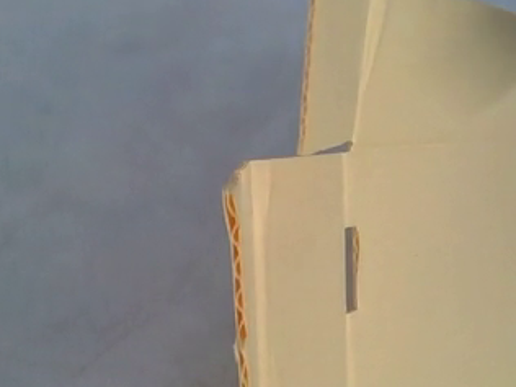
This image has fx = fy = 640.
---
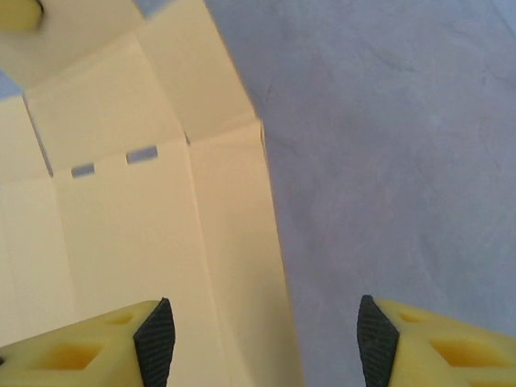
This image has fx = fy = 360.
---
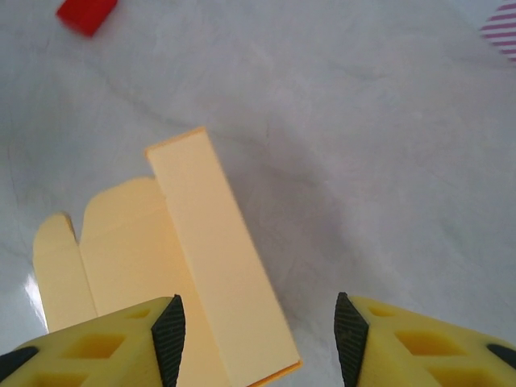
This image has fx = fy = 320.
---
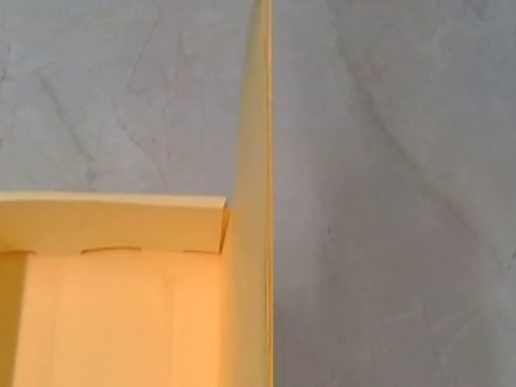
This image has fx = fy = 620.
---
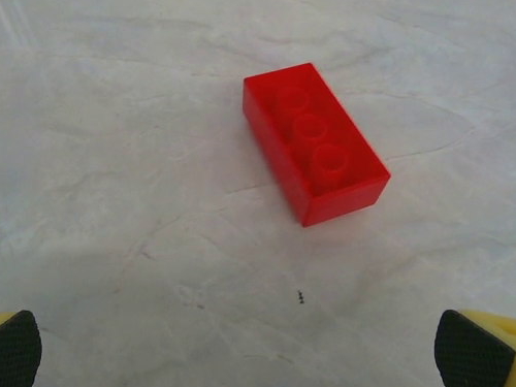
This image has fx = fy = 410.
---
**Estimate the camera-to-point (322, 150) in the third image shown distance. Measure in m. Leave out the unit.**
0.305

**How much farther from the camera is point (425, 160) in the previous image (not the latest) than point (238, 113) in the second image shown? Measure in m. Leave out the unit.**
0.258

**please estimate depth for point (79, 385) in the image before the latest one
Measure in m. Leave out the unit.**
0.255

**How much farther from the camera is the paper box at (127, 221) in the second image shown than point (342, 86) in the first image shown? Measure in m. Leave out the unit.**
0.023

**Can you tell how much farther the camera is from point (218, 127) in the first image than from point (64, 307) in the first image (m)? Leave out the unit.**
0.080

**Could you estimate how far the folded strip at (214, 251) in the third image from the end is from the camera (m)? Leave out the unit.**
0.178

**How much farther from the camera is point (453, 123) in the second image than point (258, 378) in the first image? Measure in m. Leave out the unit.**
0.205

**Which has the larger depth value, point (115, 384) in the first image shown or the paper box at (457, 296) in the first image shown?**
point (115, 384) in the first image shown

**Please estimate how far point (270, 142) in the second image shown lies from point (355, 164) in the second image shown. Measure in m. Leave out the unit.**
0.074

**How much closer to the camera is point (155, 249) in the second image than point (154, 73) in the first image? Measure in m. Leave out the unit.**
0.181

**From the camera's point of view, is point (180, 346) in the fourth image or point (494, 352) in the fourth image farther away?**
point (494, 352) in the fourth image

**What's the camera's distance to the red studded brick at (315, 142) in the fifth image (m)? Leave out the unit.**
0.147

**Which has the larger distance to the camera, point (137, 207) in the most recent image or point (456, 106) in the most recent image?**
point (456, 106) in the most recent image

